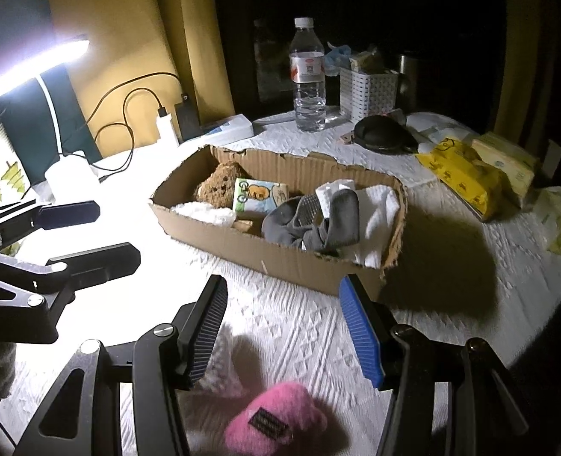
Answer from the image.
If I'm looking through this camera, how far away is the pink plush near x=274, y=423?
Around 14.8 cm.
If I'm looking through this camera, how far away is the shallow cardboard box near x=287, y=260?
Around 22.5 cm.
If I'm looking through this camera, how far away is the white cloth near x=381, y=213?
Around 25.1 cm.
